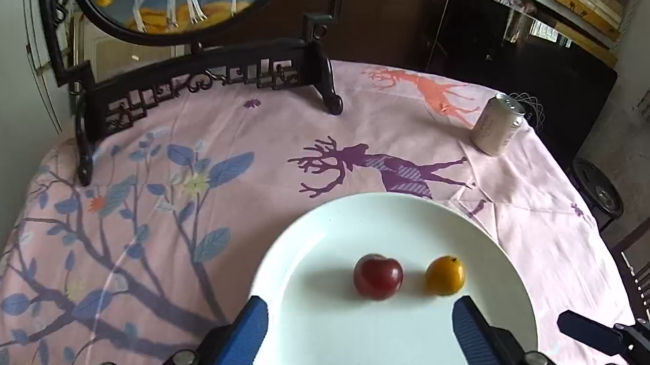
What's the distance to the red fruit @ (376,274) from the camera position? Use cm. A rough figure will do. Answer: 23 cm.
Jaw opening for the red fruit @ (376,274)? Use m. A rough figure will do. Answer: 0.04 m.
